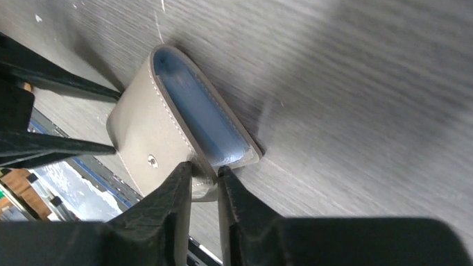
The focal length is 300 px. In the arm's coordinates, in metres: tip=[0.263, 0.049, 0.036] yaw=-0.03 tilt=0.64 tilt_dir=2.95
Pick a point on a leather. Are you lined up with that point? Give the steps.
Leather: at (149, 133)
Where the gripper would land, going straight down: (237, 134)
Offset right in the picture ≈ -0.038 m
Offset up in the picture ≈ 0.003 m
Picture right, in the arm's axes = (cos(yaw), sin(yaw)) = (cos(-0.03), sin(-0.03)) = (1.000, -0.030)
Picture up, in the arm's axes = (-sin(yaw), cos(yaw)) = (0.030, 1.000)
Move = offset right * picture right + offset up * picture up = -0.038 * (1.000, -0.030) + 0.003 * (0.030, 1.000) = (-0.038, 0.004) m
New position = tip + move = (0.263, 0.049) + (-0.038, 0.004) = (0.225, 0.053) m
Distance to move = sqrt((-0.038)^2 + 0.004^2) = 0.038 m
Lined up (within 0.02 m)? 0.038 >= 0.02, so no
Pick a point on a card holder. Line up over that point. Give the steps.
Card holder: at (173, 124)
Where the gripper would land, going straight down: (237, 134)
Offset right in the picture ≈ -0.018 m
Offset up in the picture ≈ 0.021 m
Picture right, in the arm's axes = (cos(yaw), sin(yaw)) = (cos(-0.03), sin(-0.03)) = (1.000, -0.030)
Picture up, in the arm's axes = (-sin(yaw), cos(yaw)) = (0.030, 1.000)
Move = offset right * picture right + offset up * picture up = -0.018 * (1.000, -0.030) + 0.021 * (0.030, 1.000) = (-0.017, 0.022) m
New position = tip + move = (0.263, 0.049) + (-0.017, 0.022) = (0.246, 0.071) m
Distance to move = sqrt((-0.017)^2 + 0.022^2) = 0.028 m
Lined up before the move (within 0.02 m)? 0.028 >= 0.02, so no
